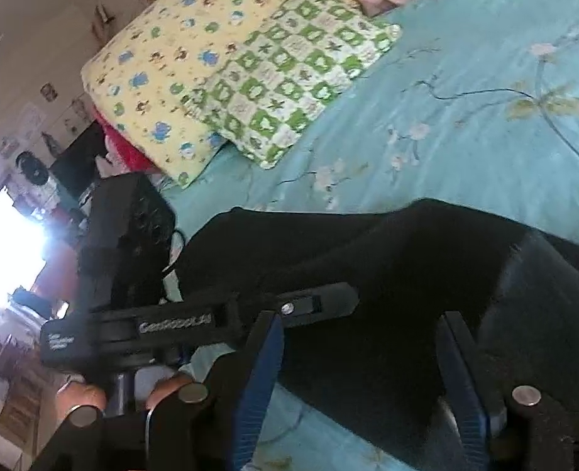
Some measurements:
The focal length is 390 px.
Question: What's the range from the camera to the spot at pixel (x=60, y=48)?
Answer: I'd say 244 centimetres.

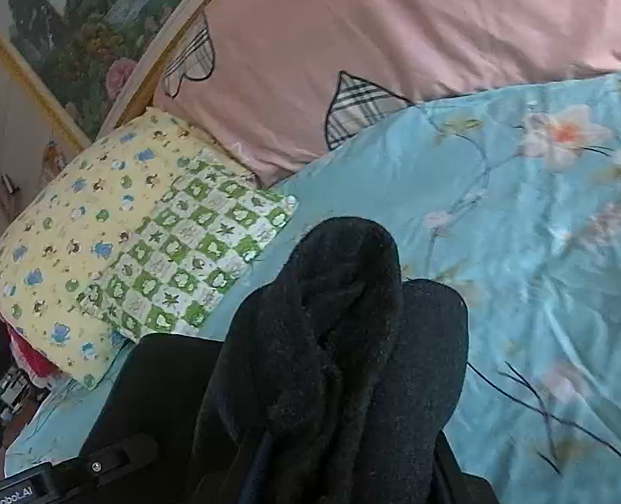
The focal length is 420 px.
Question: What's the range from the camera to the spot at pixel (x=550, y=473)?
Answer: I'd say 15 centimetres.

